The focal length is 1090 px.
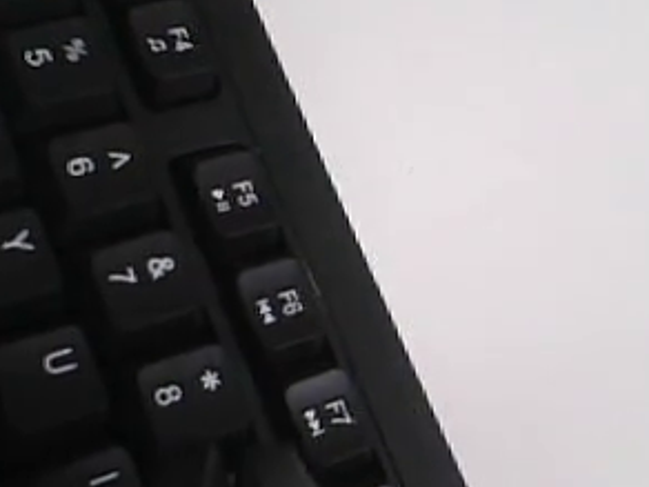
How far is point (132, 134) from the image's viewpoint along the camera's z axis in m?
0.171

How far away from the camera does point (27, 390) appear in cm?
15.1

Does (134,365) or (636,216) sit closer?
(134,365)

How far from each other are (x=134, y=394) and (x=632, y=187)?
5.13 inches

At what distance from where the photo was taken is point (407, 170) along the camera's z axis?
0.221 metres

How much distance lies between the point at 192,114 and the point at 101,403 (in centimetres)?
5.3

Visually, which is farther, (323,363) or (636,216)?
(636,216)

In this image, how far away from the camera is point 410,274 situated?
0.212 meters

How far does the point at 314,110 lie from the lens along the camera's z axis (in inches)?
8.54

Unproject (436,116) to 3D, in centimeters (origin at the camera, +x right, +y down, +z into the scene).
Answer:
(2.3, -2.6, 22.8)

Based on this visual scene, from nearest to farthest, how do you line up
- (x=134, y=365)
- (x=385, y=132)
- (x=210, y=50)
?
(x=134, y=365) < (x=210, y=50) < (x=385, y=132)

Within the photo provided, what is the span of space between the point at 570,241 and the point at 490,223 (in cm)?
1.8

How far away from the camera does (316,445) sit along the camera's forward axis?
0.536 feet

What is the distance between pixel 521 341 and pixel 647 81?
0.075m

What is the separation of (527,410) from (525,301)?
0.022 meters

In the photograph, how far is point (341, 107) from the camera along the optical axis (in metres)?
0.220

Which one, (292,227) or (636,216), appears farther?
(636,216)

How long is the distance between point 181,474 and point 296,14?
0.451 feet

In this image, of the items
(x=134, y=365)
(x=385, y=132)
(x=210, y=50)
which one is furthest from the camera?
(x=385, y=132)

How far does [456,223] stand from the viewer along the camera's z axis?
0.724 feet

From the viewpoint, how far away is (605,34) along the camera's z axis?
25.5 centimetres

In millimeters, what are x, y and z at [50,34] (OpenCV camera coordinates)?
(-44, -33, 172)

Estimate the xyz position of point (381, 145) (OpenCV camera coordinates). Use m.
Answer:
(0.011, -0.019, 0.220)
